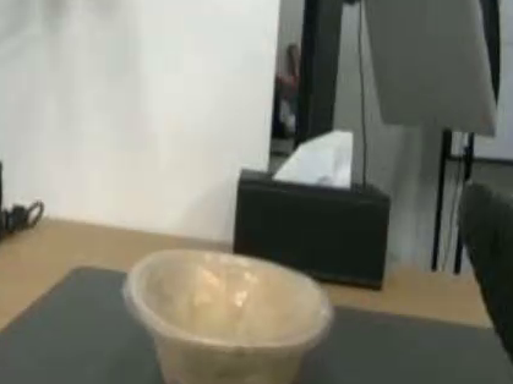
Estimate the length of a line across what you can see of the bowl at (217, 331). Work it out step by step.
Real span ≈ 13.2 cm
Edge pixels: (127, 279), (295, 376)
Span in pixels = sqrt((295 - 127)^2 + (376 - 279)^2) = 194 px
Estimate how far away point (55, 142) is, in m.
0.995
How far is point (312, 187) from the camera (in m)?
0.783
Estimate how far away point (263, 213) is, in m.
0.783
